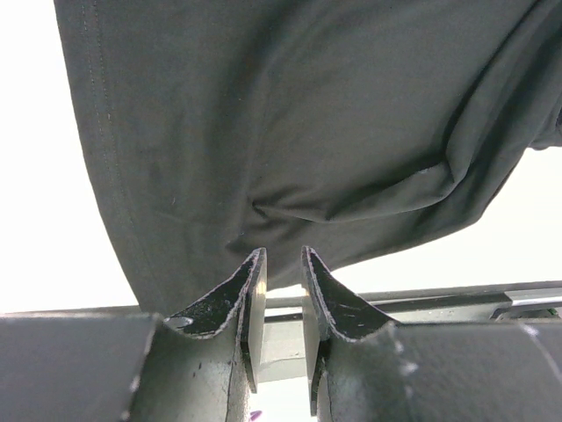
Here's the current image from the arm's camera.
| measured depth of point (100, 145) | 237 millimeters |
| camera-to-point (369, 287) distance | 402 millimeters |
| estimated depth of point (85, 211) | 261 millimeters |
